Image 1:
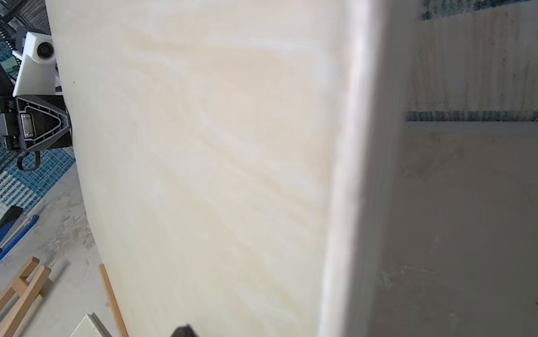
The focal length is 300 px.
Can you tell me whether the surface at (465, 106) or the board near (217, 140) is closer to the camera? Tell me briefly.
The nearer one is the board near (217, 140).

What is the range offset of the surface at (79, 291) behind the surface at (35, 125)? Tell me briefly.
The gap is 10.8cm.

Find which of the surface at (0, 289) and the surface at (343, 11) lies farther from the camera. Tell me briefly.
Looks like the surface at (0, 289).

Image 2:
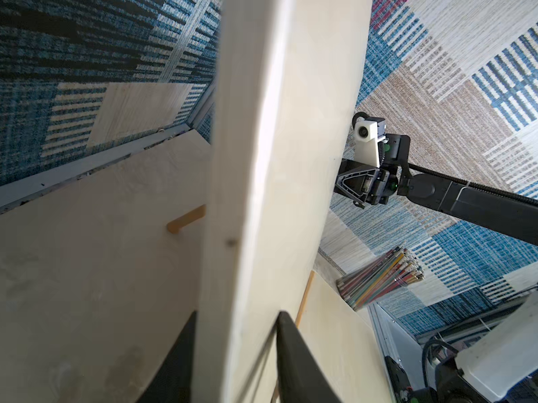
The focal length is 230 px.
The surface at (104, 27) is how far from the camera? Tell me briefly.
Looks like 20.9cm.

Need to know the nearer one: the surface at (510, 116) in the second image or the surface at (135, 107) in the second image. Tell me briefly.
The surface at (135, 107) in the second image sits closer.

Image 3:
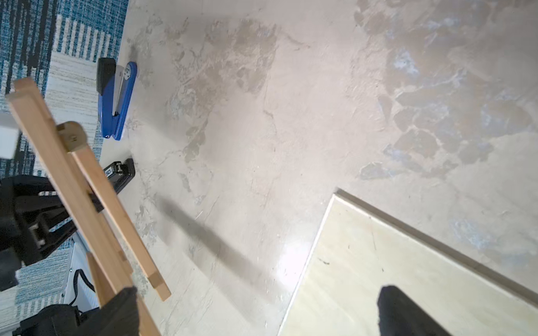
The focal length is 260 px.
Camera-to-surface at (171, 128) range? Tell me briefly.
42.5cm or so.

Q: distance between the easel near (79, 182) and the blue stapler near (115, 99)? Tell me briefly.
Somewhere around 37.2cm.

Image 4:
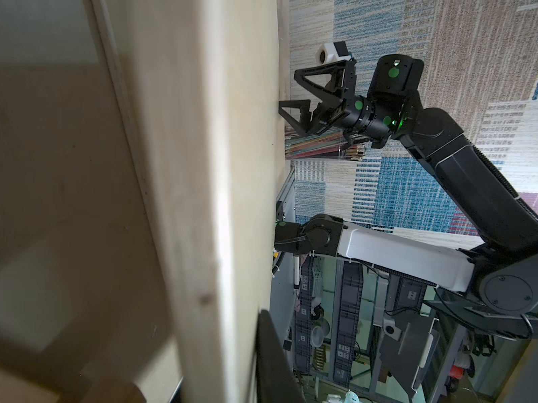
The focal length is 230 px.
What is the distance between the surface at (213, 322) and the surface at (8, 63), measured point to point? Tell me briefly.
roughly 13.1cm

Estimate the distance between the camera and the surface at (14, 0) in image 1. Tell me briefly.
Roughly 62.2cm from the viewpoint.

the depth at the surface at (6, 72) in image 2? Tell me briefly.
Approximately 15.8cm.

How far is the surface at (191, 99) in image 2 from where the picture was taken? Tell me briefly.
Estimated at 52.7cm.

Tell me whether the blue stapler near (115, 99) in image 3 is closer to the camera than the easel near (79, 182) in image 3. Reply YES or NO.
NO

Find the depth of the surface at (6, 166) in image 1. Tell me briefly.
Approximately 79.2cm.

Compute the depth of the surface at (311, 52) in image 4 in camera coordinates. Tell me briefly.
Approximately 62.0cm.

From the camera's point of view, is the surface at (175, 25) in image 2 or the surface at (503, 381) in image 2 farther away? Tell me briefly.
The surface at (503, 381) in image 2, I'd say.

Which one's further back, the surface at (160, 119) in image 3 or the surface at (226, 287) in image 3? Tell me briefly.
The farther one is the surface at (160, 119) in image 3.

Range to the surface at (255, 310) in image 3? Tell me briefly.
Somewhere near 31.6cm.

